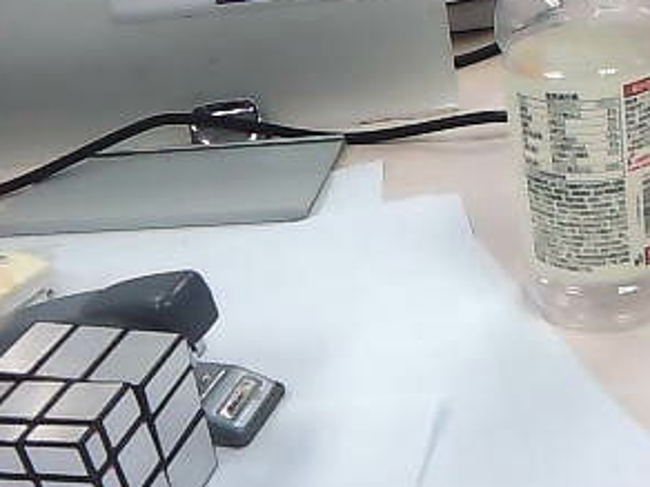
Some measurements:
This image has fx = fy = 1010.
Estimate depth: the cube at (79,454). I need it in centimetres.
30 centimetres
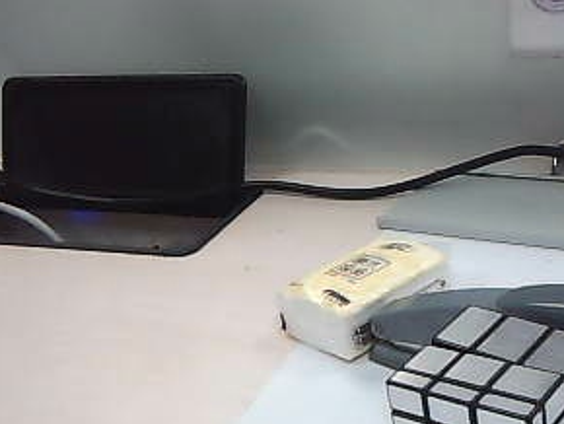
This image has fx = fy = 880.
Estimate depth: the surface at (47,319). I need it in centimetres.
53 centimetres
